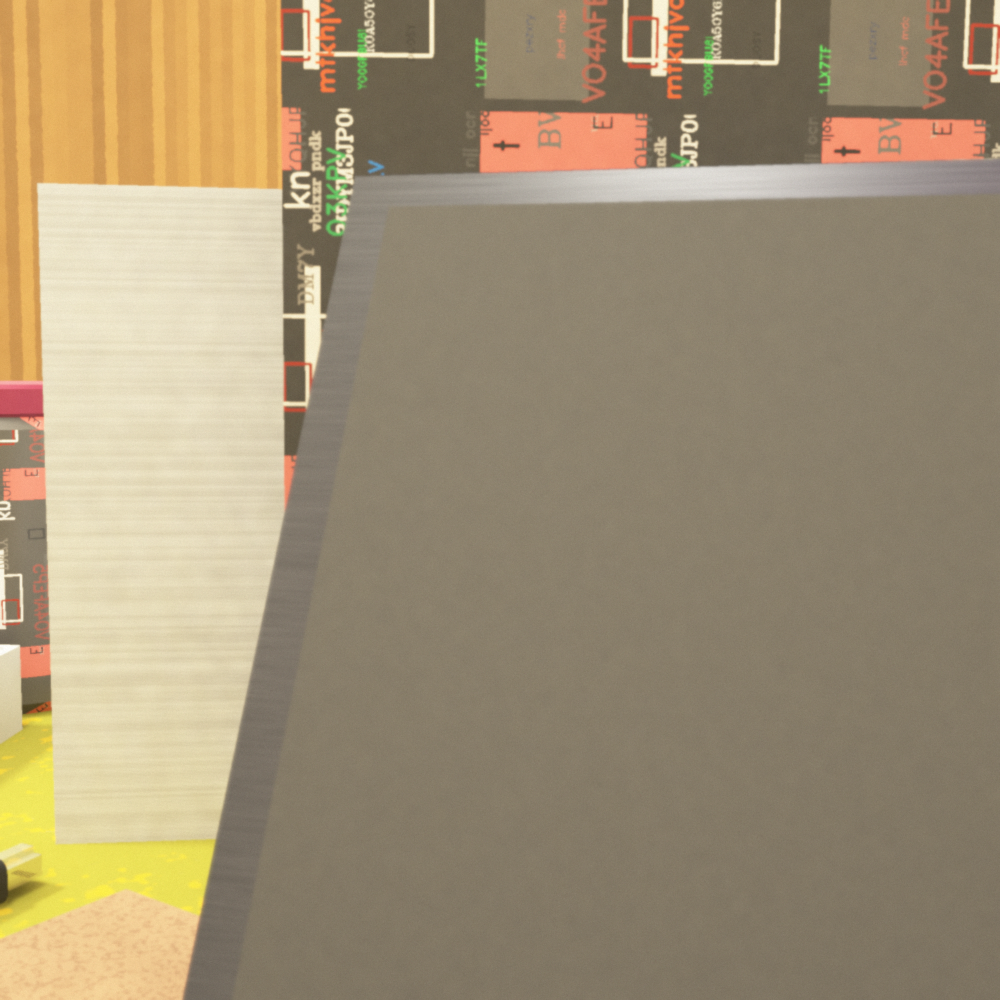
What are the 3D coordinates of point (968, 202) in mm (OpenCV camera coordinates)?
(85, -54, 241)

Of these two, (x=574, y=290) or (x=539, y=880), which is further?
(x=574, y=290)

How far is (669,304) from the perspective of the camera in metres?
0.247

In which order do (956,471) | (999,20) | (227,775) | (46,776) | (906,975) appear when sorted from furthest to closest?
(46,776) → (227,775) → (999,20) → (956,471) → (906,975)

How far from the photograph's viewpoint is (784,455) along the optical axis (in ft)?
0.755

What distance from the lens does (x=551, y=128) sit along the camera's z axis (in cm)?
36.2

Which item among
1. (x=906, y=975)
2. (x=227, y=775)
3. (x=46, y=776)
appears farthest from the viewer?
(x=46, y=776)

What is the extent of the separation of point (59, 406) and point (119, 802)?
13.5 centimetres

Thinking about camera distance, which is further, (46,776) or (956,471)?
(46,776)

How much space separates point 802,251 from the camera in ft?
0.804

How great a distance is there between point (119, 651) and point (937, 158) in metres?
0.299

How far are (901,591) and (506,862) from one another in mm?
78

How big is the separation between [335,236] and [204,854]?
213 mm

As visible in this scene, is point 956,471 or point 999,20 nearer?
point 956,471

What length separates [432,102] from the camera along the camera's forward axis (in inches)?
14.17

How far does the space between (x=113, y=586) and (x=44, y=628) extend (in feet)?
0.602

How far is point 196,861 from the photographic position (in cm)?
43.5

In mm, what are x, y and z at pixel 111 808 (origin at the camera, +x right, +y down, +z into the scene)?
(-132, 105, 450)

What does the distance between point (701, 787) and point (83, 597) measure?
0.287m

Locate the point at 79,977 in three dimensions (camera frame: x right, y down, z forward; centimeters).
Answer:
(-9.1, 10.4, 28.7)

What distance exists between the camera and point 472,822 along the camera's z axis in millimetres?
217

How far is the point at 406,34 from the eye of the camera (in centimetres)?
35.8

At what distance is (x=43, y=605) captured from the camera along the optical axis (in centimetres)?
60.4
